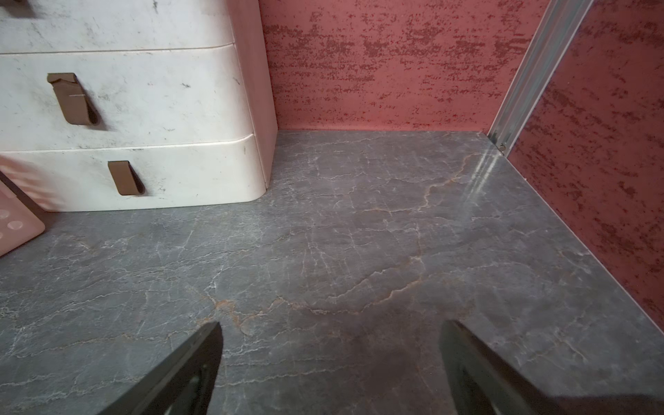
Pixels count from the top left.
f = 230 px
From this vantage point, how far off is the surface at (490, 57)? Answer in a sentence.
The range from the camera to the surface at (490, 57) is 365 millimeters.

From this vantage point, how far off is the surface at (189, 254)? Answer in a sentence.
The range from the camera to the surface at (189, 254) is 241 millimeters.

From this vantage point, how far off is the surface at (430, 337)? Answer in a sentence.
The range from the camera to the surface at (430, 337) is 183 millimeters.

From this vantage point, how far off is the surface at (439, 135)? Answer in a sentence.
The range from the camera to the surface at (439, 135) is 402 millimeters.

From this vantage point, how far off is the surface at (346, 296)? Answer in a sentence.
The range from the camera to the surface at (346, 296) is 207 millimeters.

